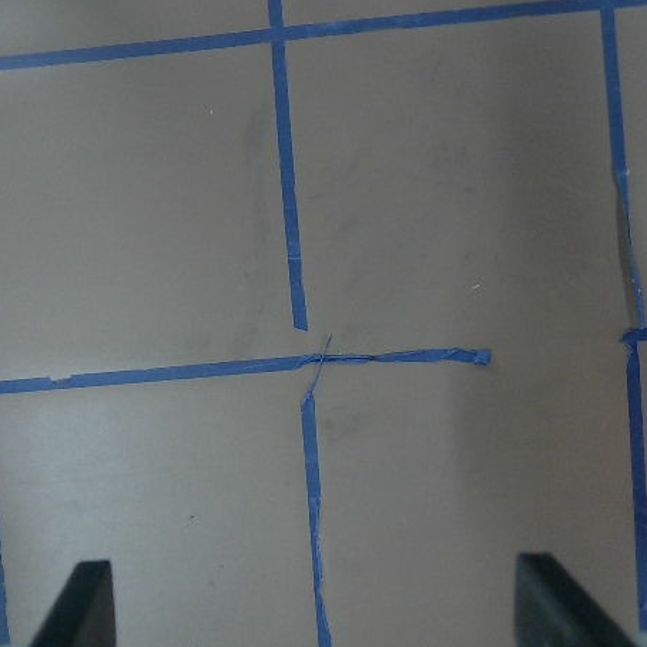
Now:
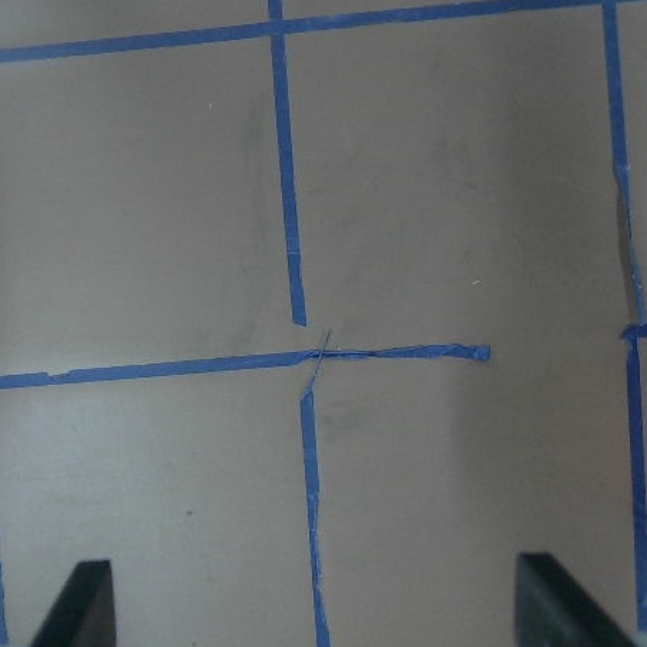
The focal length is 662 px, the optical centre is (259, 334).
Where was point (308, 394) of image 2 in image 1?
[309, 398]
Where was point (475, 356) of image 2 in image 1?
[475, 360]
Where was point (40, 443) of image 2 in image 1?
[42, 448]
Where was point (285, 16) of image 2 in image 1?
[286, 23]
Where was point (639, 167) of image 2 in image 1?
[638, 171]
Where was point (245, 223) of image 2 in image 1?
[246, 228]
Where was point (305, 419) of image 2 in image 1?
[306, 423]
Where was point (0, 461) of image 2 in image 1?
[2, 465]
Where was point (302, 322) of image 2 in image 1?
[303, 327]
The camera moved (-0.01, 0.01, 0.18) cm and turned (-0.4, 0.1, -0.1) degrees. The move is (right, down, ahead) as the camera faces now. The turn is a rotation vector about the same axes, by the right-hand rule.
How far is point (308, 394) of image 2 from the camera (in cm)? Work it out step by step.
Same point in image 1: (309, 398)
Lens distortion: small
Corrected for the turn = (309, 398) rotated by (0.4, -0.1, 0.1) degrees = (308, 393)
Parallax in y = 393 - 394 = -1 px, too small to triangulate
Depth by eye ≈ 48.6 cm
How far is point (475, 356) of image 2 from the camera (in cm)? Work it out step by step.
Same point in image 1: (475, 360)
Lens distortion: small
Corrected for the turn = (475, 360) rotated by (0.4, -0.1, 0.1) degrees = (474, 356)
Parallax in x = 474 - 475 = -1 px, too small to triangulate
Depth by eye ≈ 48.1 cm
